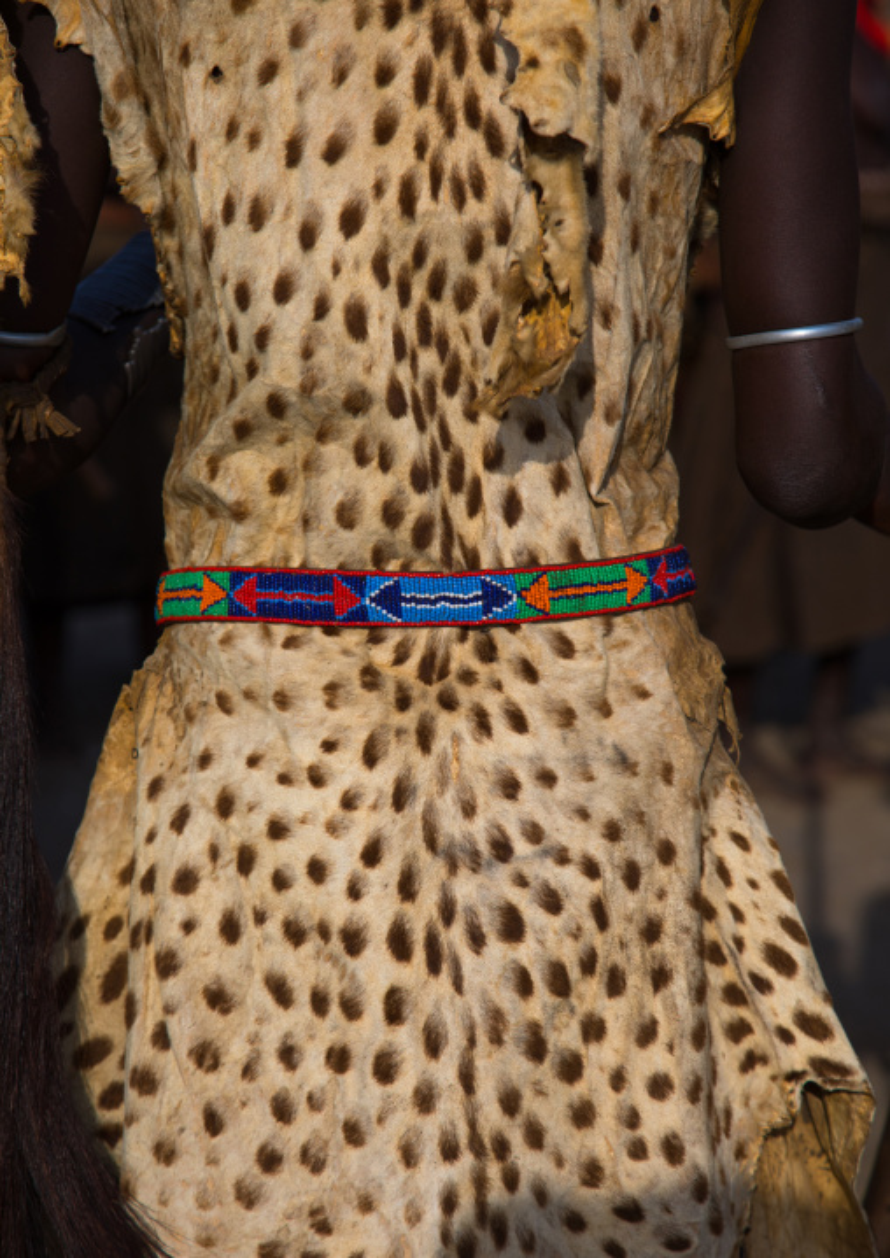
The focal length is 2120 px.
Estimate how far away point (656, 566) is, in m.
1.26
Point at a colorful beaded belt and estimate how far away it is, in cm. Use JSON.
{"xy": [424, 594], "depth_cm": 121.4}
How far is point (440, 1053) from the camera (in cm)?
122.7
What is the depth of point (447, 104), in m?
1.18
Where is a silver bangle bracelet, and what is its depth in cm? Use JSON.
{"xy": [796, 333], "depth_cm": 122.8}
